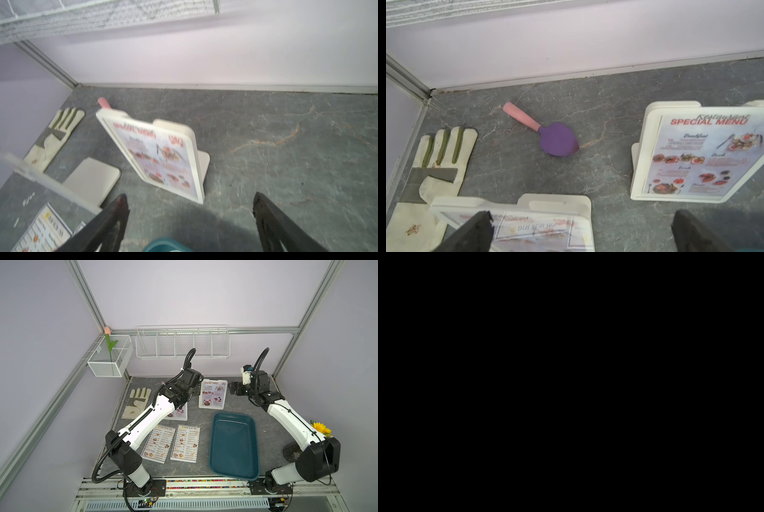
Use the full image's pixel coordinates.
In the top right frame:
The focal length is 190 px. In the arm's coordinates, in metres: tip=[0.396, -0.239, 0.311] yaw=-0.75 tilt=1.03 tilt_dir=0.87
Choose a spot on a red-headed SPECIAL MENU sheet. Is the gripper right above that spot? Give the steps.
Red-headed SPECIAL MENU sheet: pixel (711, 157)
Where the gripper would land: (586, 231)
Gap right in the image ≈ 0.168 m
Gap up in the image ≈ 0.082 m
Image right, in the arm's axes = (cos(yaw), sin(yaw)) = (cos(-0.75), sin(-0.75)) = (0.732, -0.682)
Image up, in the arm's axes = (-sin(yaw), cos(yaw)) = (0.682, 0.732)
Move = gap right × image right + gap up × image up = 0.168 × (0.732, -0.682) + 0.082 × (0.682, 0.732) = (0.179, -0.055) m
New position = tip + move = (0.396, -0.239) + (0.179, -0.055) = (0.575, -0.294) m
Distance to move = √(0.179² + (-0.055)²) = 0.187 m
Lined up (within 0.02 m)? 0.187 ≥ 0.02, so no
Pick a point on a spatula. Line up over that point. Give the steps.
Spatula: pixel (542, 134)
Where the gripper would land: (586, 231)
Gap right in the image ≈ -0.106 m
Gap up in the image ≈ 0.195 m
Image right, in the arm's axes = (cos(yaw), sin(yaw)) = (cos(-0.75), sin(-0.75)) = (0.732, -0.682)
Image up, in the arm's axes = (-sin(yaw), cos(yaw)) = (0.682, 0.732)
Move = gap right × image right + gap up × image up = -0.106 × (0.732, -0.682) + 0.195 × (0.682, 0.732) = (0.055, 0.215) m
New position = tip + move = (0.396, -0.239) + (0.055, 0.215) = (0.451, -0.024) m
Distance to move = √(0.055² + 0.215²) = 0.222 m
Lined up before the move (within 0.02 m)? 0.222 ≥ 0.02, so no
